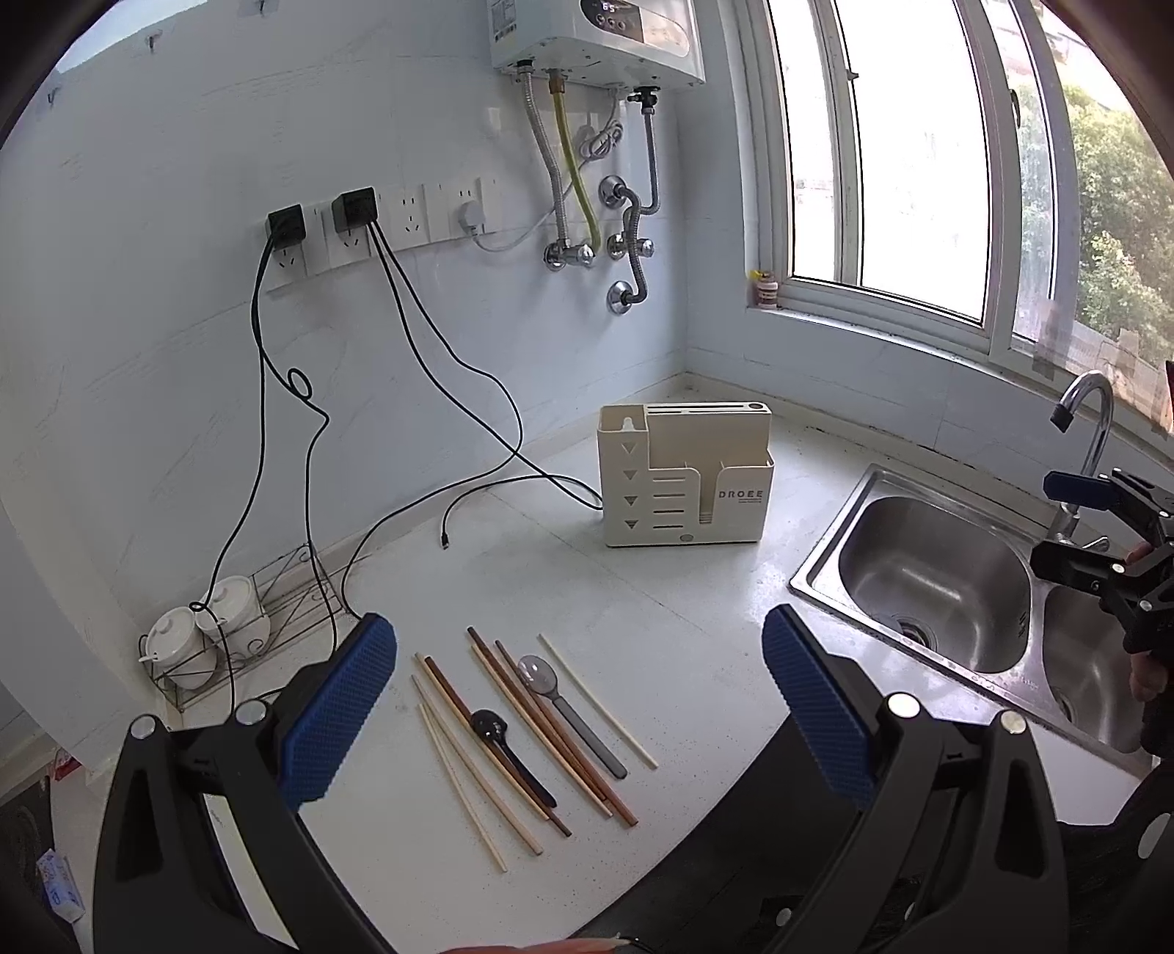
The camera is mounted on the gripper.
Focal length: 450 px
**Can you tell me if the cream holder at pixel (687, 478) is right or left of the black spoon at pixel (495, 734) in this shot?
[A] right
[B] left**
A

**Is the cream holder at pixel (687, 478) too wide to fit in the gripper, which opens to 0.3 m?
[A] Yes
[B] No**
B

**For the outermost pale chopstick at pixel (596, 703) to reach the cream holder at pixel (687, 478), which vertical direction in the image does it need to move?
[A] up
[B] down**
A

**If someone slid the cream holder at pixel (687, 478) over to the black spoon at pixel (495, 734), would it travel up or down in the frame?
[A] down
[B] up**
A

